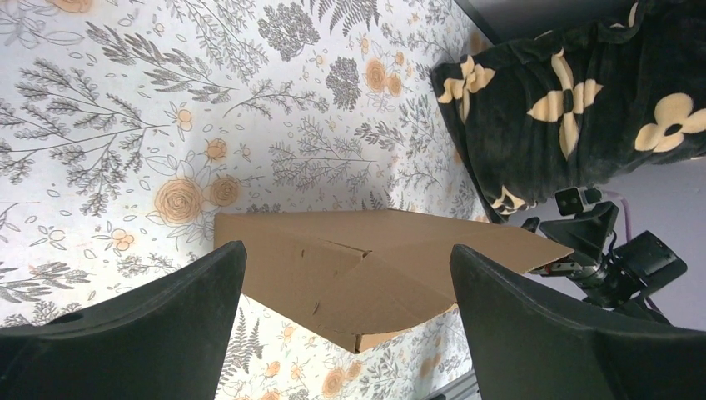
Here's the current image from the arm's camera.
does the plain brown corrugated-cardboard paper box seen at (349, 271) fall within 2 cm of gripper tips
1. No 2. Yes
1
